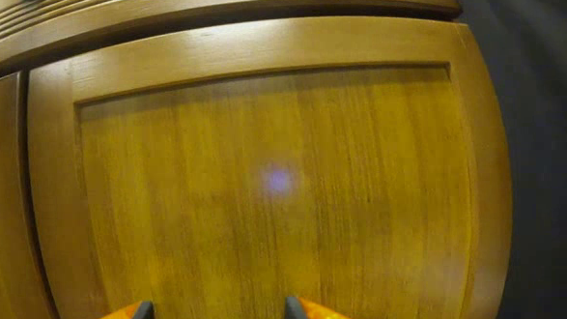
[INFO] depth reading for pixel (2, 298) (centimetres): 11
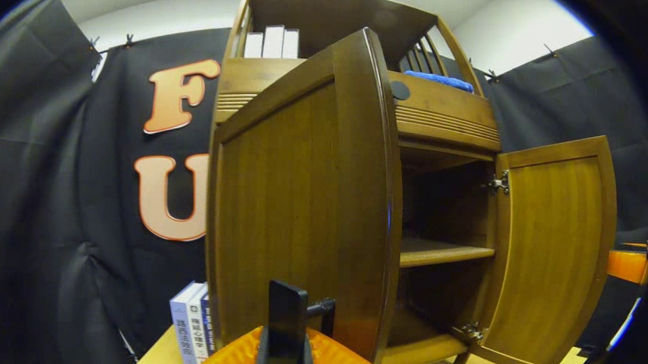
[INFO] depth reading for pixel (166, 33) (centimetres): 38
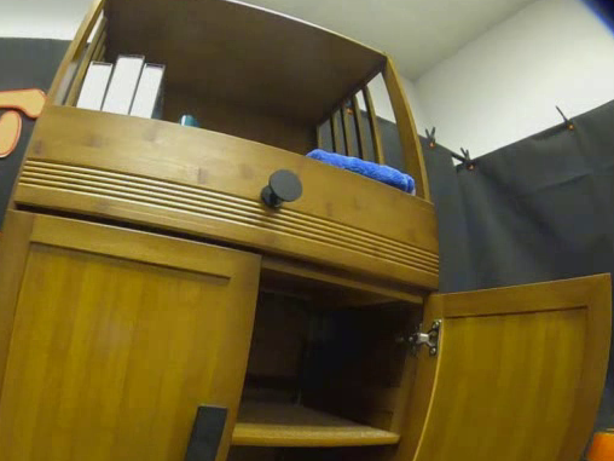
[INFO] depth reading for pixel (354, 320) (centimetres): 71
